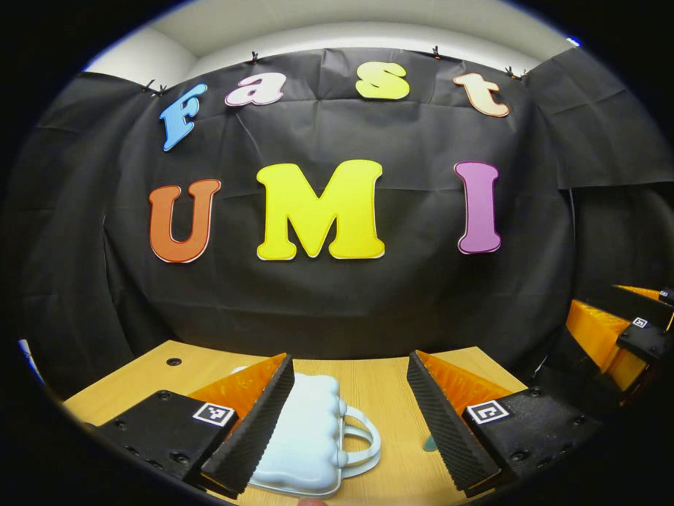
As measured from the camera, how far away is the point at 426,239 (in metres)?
0.600

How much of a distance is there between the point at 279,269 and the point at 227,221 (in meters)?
0.215

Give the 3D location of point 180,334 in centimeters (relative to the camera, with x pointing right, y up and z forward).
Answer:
(-53.4, -30.5, 60.6)

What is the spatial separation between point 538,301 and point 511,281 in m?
0.190

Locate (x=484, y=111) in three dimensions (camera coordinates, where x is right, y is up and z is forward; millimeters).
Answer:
(519, 595, 561)

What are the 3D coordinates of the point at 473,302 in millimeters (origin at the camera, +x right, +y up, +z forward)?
(417, -173, 609)

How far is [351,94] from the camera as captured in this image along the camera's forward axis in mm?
581

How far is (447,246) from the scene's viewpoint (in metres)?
0.603

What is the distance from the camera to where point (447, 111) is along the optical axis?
0.583m

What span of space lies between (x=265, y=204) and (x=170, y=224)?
1.112ft

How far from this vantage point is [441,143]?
0.591m

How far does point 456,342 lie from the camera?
0.621 m

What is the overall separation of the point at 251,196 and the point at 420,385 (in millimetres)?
622

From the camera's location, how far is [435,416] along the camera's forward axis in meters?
0.075

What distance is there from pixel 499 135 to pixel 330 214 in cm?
68.7

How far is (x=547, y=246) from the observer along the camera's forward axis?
1.880ft

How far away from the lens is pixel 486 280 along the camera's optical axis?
0.605 meters

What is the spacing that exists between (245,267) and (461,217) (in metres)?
0.631
